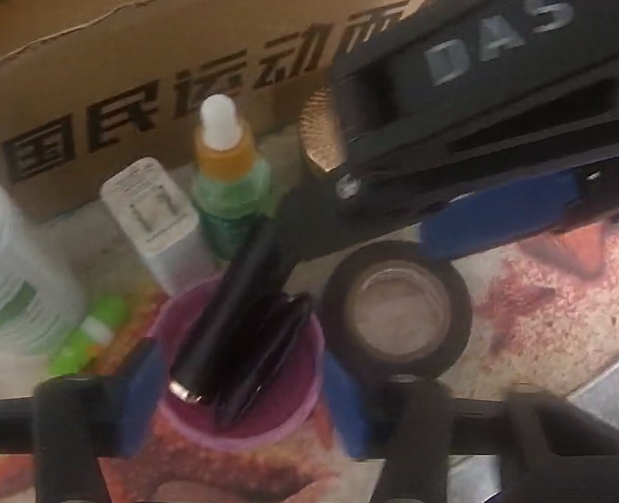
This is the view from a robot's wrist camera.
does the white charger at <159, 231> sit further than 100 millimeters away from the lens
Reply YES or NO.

YES

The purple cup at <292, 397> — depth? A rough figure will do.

Roughly 181 millimeters

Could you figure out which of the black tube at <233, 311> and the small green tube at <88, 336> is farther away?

The small green tube

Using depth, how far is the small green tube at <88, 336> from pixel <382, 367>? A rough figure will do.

Roughly 111 millimeters

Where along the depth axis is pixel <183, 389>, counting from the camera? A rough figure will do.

Roughly 166 millimeters

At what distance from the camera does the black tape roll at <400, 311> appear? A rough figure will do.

Roughly 208 millimeters

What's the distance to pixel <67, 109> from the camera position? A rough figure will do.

Roughly 174 millimeters

